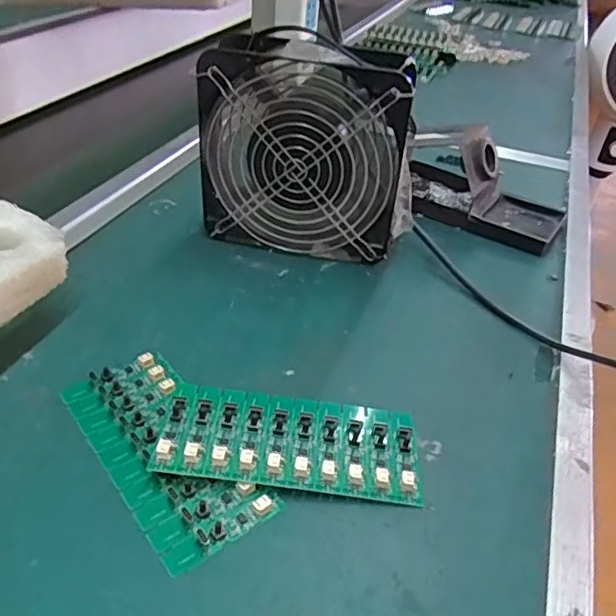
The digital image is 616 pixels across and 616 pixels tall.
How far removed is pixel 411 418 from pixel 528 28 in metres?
1.188

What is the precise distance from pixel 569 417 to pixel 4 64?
621 millimetres

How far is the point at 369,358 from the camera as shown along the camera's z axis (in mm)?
390

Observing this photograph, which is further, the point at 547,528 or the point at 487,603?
the point at 547,528

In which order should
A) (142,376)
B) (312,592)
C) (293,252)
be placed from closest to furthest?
(312,592), (142,376), (293,252)

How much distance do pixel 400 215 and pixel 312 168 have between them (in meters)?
0.079

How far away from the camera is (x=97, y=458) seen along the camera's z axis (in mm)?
312

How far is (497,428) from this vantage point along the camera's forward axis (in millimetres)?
352

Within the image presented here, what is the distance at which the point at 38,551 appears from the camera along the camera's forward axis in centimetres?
27.1

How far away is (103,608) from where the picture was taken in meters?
0.252

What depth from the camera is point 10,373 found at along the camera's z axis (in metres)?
0.355

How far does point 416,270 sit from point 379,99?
0.141m

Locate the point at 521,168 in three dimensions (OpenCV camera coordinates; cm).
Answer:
(23.4, -15.3, 65.1)

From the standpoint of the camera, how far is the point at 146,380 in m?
0.355

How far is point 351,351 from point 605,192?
2.329m

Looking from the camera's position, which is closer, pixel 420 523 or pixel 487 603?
pixel 487 603

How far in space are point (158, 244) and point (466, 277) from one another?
24.6 centimetres

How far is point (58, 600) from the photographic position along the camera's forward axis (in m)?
0.254

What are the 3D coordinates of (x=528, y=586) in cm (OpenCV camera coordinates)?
(10.1, 12.7, 27.1)

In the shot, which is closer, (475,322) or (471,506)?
(471,506)

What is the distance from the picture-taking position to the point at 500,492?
1.028 feet

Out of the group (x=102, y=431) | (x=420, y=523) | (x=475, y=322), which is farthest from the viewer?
(x=475, y=322)

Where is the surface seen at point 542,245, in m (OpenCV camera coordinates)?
(0.198, -0.053, 0.501)
